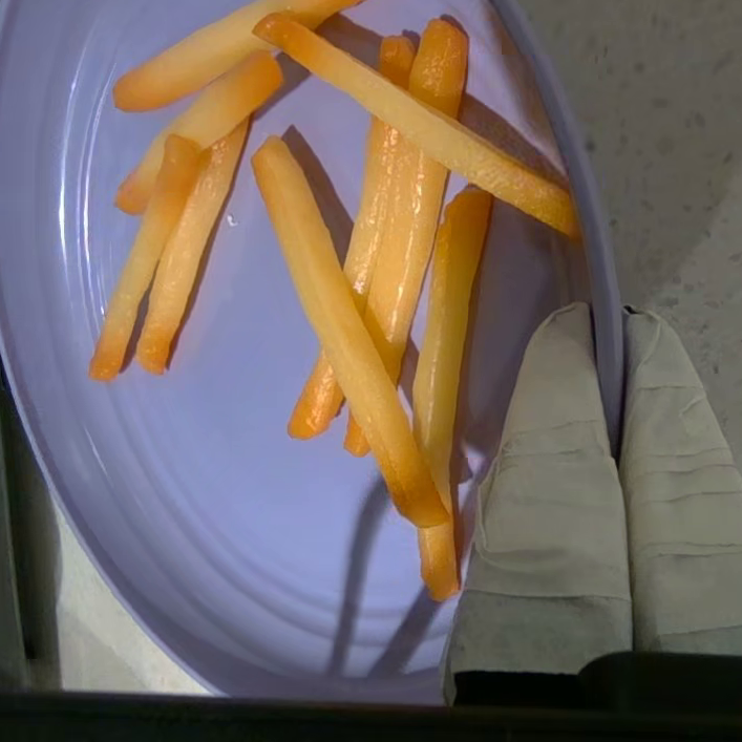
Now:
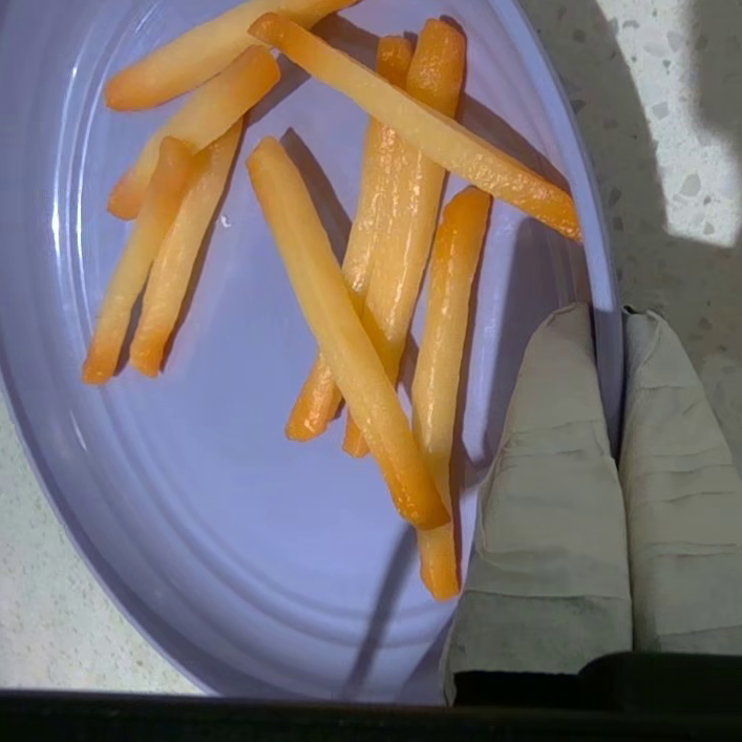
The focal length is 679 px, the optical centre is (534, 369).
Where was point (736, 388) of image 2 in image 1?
[655, 183]
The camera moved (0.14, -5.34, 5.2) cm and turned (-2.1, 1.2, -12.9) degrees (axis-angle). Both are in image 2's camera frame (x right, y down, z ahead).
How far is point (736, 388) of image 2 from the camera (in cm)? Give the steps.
In image 1: (655, 183)
Lens distortion: small
With the camera's turn undone = (655, 183) rotated by (2.1, -1.2, 12.9) degrees = (683, 187)
Parallax in y = 187 − 388 = -201 px
Pixels from centre = 187 − 369 = -182 px
Depth = (focal length × move down − pixels from centre × move ahead) / parallax = (679 × (-5.34) − (-182) × 5.2) / (-201) = (-3625.86 − (-946.4)) / (-201) = -2679.46 / (-201) = 13.3 cm
